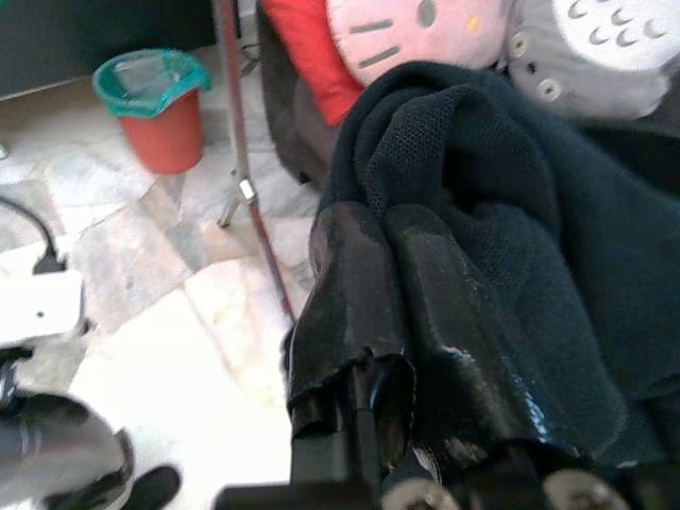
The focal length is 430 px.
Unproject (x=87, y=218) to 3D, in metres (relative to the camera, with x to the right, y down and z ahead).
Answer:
(-0.680, -0.085, 1.149)

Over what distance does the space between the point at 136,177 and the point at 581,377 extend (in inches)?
50.63

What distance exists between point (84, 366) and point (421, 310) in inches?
40.35

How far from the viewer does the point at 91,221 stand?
1.16 m

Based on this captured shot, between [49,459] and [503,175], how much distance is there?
14.98 inches

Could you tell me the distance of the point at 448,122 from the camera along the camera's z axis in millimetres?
94

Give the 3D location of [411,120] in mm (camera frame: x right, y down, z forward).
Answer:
(16, -28, 92)

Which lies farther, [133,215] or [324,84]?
[133,215]

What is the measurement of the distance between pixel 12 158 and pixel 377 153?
1262 mm

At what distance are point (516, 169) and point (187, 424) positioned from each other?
88.5cm

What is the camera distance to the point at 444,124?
0.306ft

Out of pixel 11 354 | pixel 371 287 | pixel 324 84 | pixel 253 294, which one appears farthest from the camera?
pixel 253 294

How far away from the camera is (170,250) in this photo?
1119mm

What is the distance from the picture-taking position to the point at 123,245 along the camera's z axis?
1124 mm

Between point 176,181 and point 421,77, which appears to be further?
point 176,181

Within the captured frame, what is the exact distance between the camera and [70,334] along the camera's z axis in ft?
0.89

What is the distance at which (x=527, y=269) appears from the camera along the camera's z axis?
96 mm

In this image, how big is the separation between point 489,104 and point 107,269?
114.9 centimetres

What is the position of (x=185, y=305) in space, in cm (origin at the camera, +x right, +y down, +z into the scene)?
(-36.2, 13.1, 100.4)

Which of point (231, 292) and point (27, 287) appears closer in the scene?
point (27, 287)

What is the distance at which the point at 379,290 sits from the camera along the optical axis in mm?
62

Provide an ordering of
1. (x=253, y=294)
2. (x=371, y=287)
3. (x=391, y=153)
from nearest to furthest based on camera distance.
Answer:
(x=371, y=287), (x=391, y=153), (x=253, y=294)

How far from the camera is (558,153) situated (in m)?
0.11
